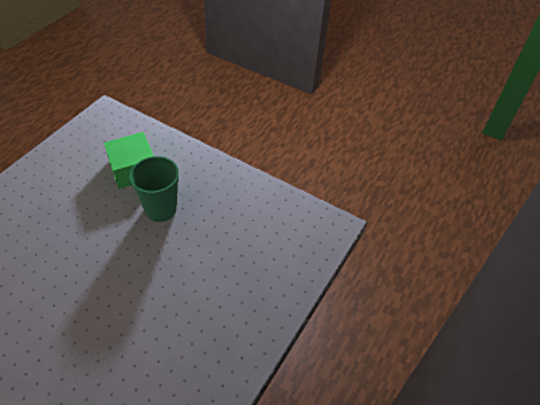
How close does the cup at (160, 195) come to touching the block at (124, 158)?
4 cm.

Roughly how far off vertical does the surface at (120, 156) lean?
90°.

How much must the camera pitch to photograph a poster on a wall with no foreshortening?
51°.

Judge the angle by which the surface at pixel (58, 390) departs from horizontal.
0°.

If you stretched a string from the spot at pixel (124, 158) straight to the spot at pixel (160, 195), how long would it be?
14 cm.

